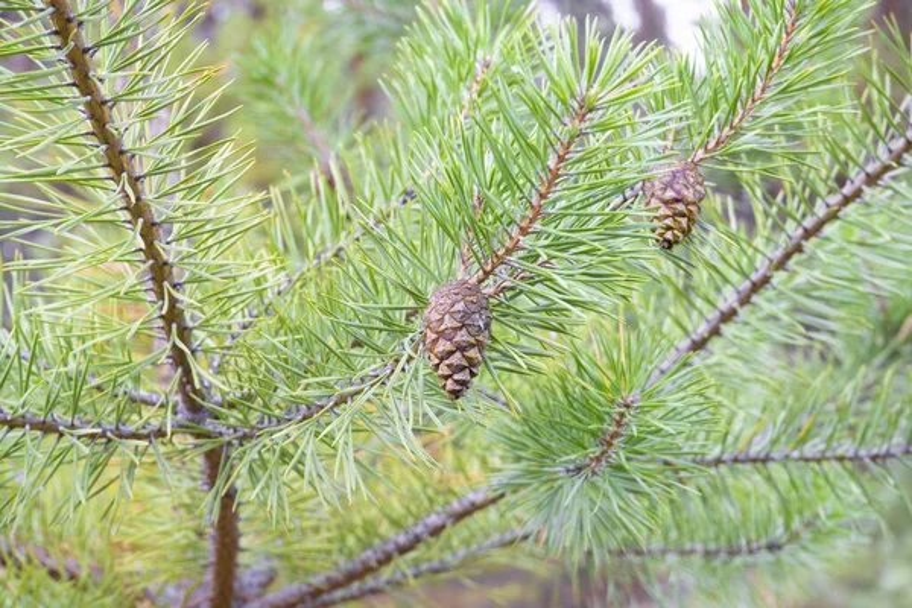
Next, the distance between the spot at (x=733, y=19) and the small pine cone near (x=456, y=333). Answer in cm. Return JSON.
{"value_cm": 16.6}

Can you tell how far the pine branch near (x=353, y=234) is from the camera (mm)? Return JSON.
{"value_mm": 501}

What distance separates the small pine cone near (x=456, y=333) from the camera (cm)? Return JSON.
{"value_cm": 40.0}

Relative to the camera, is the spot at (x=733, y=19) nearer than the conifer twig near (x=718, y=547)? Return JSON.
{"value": true}

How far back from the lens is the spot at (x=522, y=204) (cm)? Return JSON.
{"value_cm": 42.1}

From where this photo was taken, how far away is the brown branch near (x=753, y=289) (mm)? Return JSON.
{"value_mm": 523}

